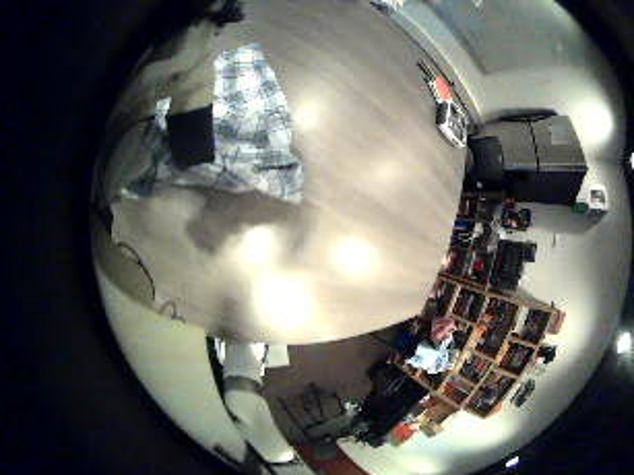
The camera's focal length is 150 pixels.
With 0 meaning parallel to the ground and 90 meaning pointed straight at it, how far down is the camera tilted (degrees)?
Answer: ~71 deg
